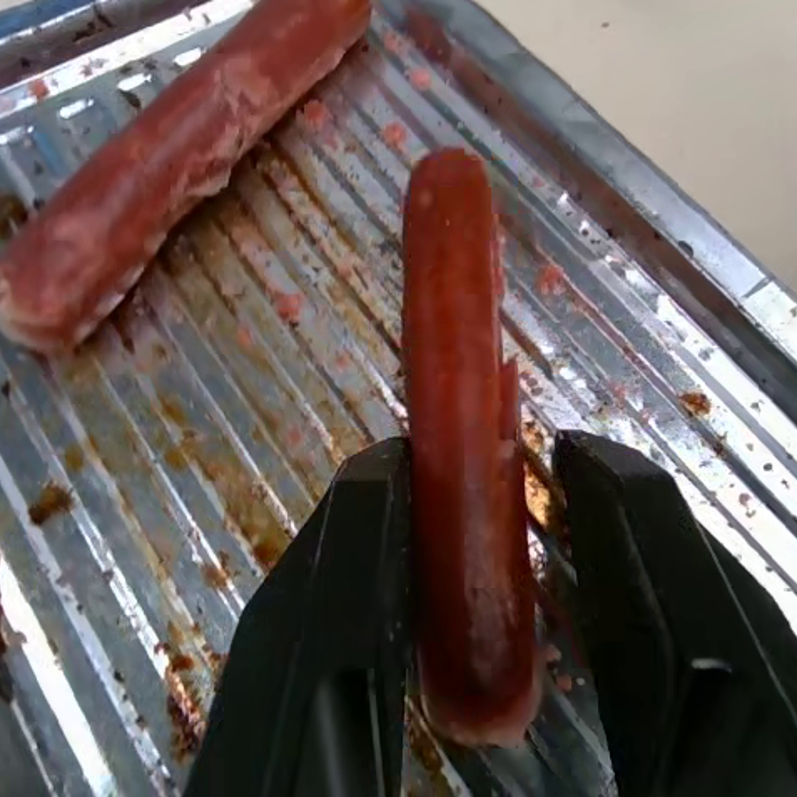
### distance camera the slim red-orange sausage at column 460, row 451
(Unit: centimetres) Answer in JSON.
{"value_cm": 8.7}

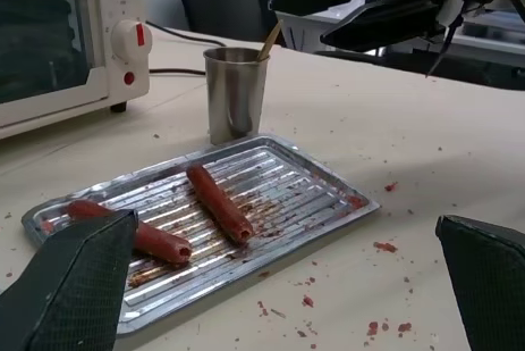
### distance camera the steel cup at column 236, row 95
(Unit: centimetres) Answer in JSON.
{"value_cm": 40.5}

